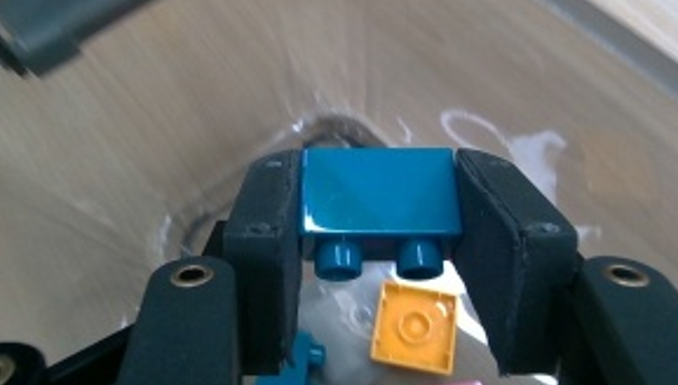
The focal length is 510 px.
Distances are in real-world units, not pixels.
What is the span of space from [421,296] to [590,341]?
15.1cm

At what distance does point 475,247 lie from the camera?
9.0 cm

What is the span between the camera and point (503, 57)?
0.530 feet

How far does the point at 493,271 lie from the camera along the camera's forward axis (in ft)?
0.27

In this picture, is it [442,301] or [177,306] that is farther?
[442,301]

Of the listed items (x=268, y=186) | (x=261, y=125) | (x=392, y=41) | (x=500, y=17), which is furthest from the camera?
(x=261, y=125)

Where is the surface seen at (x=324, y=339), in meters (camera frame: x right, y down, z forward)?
(-0.006, 0.062, 0.221)

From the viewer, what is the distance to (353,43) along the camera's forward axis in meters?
0.23

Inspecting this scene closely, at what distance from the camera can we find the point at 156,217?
253mm

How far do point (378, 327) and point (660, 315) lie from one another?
154 mm

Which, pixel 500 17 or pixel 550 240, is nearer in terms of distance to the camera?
pixel 550 240

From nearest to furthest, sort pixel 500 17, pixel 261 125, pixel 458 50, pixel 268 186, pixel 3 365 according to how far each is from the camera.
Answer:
pixel 3 365, pixel 268 186, pixel 500 17, pixel 458 50, pixel 261 125

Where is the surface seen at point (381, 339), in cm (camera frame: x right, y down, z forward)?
(1.7, 5.8, 20.8)

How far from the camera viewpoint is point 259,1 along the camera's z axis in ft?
0.66

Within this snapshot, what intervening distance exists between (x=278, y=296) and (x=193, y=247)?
0.18 m

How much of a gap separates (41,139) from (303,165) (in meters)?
0.12

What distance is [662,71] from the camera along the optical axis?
0.12 metres

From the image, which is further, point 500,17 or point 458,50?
point 458,50

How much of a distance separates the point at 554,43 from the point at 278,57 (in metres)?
0.13

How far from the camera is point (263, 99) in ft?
0.85

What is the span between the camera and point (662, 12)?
11.05 inches

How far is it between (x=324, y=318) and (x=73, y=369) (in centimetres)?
16.7

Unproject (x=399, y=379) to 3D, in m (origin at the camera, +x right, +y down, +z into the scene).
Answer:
(0.025, 0.076, 0.214)
